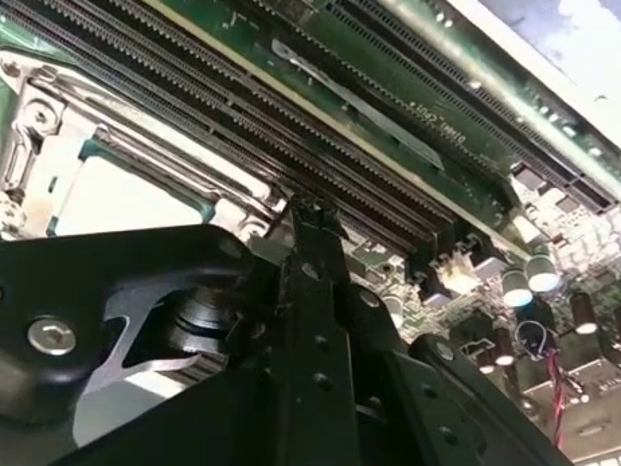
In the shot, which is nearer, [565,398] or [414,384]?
[414,384]

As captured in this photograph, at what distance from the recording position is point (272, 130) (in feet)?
0.470

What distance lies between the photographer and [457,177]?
143 mm

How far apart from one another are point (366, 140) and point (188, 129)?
49mm

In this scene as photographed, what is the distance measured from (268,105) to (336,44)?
2.3cm

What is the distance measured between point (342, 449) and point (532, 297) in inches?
4.98

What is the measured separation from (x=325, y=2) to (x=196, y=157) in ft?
0.197

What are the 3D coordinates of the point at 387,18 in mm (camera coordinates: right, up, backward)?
(16, 44, -113)

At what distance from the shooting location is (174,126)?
146mm

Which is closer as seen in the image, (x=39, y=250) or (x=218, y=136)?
(x=39, y=250)

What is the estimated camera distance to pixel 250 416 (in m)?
0.076

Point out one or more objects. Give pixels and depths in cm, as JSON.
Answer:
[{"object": "cpu", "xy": [131, 203], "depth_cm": 15.9}]

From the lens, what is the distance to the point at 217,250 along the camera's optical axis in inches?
4.26

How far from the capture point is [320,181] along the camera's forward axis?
0.508ft

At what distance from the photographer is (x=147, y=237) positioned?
10.0 cm

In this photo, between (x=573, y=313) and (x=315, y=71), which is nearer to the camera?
(x=315, y=71)

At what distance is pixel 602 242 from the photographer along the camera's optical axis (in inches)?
6.35

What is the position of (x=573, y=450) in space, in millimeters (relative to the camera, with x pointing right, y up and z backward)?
(89, -74, -182)
